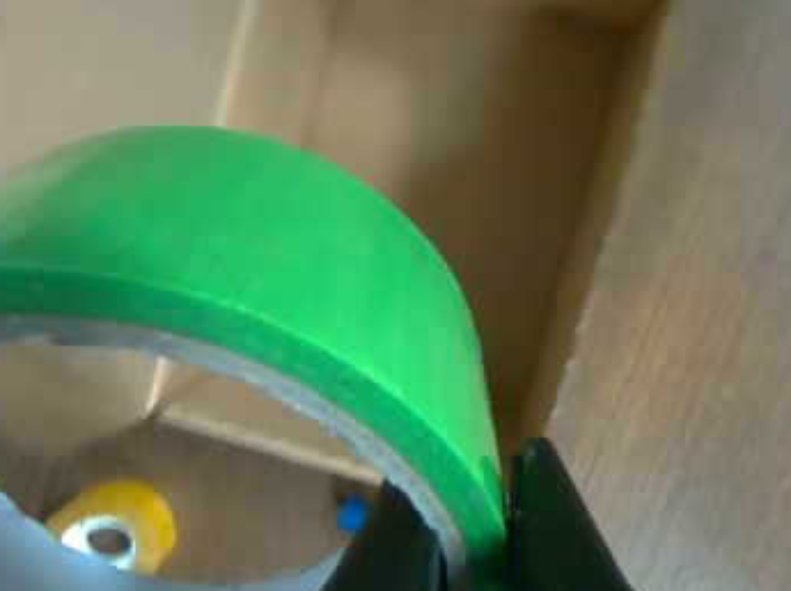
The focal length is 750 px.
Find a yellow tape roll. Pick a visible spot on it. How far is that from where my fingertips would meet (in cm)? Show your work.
Where the fingertips would meet: pixel (478, 474), depth ≈ 9.5 cm
Yellow tape roll: pixel (113, 525), depth ≈ 34.5 cm
Ahead = object depth − fingertip depth = 34.5 − 9.5 = 25.0 cm
Right of the fingertips ≈ -17.3 cm
Down from the fingertips ≈ 11.4 cm
Straight-line distance = √(ahead² + right² + down²) = √(25.0² + (-17.3)² + 11.4²) = 32.5 cm
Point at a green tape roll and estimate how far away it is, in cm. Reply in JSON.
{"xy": [196, 239], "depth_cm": 7.4}
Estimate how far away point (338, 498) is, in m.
0.358
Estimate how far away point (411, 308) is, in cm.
9.0
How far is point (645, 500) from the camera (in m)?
0.354
